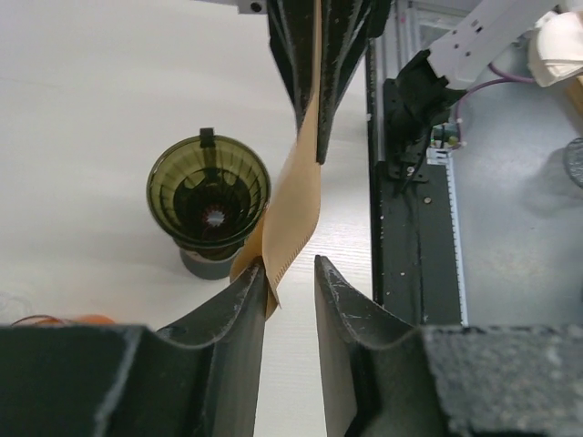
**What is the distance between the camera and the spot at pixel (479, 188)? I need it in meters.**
0.596 meters

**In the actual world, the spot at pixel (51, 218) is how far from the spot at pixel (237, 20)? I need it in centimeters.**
45.9 centimeters

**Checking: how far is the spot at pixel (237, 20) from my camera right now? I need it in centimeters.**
64.5 centimeters

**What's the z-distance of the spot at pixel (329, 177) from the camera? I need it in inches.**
22.4 inches

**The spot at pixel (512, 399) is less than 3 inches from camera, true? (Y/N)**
Y

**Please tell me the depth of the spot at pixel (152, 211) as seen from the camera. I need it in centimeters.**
29.6 centimeters

